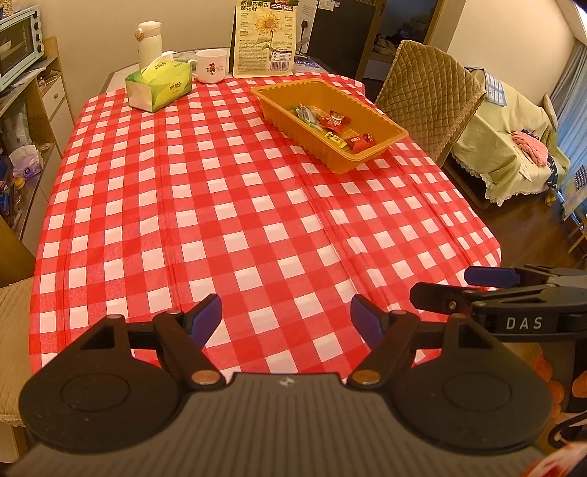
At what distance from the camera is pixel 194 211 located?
0.375 m

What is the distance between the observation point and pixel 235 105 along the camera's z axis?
57.7 cm

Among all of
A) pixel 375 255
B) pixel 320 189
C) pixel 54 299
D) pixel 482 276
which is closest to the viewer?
pixel 482 276

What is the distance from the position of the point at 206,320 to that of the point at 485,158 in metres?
2.194

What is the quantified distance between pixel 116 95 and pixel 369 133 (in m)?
0.657

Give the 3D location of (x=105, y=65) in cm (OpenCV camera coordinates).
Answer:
(-91.8, -85.0, 96.6)

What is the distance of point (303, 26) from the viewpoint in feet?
3.239

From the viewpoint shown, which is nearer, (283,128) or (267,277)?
(267,277)

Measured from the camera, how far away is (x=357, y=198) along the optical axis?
0.444 meters

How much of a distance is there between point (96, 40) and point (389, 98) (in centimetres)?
144.0

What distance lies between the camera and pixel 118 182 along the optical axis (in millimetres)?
388

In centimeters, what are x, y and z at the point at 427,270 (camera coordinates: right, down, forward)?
(21.6, 5.8, 37.7)

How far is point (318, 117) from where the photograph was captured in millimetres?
576

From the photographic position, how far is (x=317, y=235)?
38.3 cm

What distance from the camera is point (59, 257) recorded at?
0.938 feet

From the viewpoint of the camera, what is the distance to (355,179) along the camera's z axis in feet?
1.561

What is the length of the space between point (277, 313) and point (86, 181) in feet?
1.271

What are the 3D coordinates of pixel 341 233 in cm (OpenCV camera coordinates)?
(7.8, 0.2, 38.6)

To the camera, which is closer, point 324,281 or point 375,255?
point 324,281

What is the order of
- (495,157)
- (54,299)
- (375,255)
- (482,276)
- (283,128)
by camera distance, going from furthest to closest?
(495,157) > (283,128) > (375,255) > (54,299) > (482,276)

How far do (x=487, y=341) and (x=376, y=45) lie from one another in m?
3.756

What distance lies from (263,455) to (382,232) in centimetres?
40.4

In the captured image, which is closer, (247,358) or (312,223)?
(247,358)
